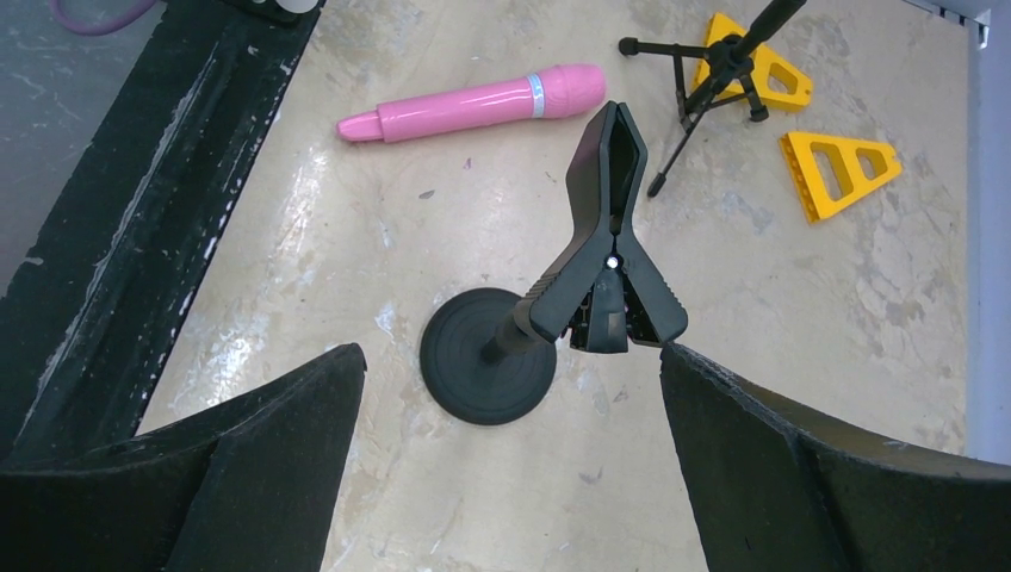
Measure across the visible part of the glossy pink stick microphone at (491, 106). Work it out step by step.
Real span ≈ 23.0 cm
Endpoints: (344, 138), (604, 82)
Span in the image = √((604 - 344)² + (138 - 82)²) = 266 px
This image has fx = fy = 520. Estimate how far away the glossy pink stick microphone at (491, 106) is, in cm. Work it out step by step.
Distance = focal length · real span / span in the image = 520 · 23.0 / 266 = 45.0 cm
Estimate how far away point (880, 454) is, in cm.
7.0
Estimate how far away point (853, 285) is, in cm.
51.3
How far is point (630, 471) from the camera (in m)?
0.42
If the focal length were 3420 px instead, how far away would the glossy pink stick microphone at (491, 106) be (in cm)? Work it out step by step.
Distance = focal length · real span / span in the image = 3420 · 23.0 / 266 = 295.7 cm
